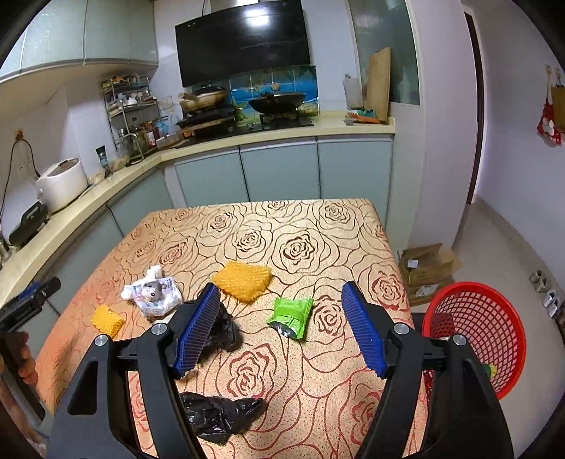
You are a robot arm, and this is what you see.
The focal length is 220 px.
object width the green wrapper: 0.043 meters.
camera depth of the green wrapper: 0.240 meters.
